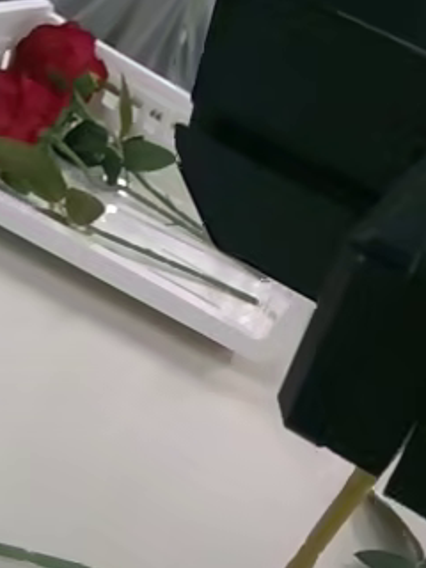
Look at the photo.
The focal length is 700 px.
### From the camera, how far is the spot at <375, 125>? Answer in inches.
Looks like 4.5in.

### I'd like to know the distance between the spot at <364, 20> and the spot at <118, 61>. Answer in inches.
I'd say 26.9in.

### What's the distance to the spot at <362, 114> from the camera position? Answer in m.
Around 0.114m.

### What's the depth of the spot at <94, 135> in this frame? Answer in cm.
70.5cm or so.

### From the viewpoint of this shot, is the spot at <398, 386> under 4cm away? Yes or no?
no

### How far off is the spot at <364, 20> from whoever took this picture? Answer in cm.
11.0cm.

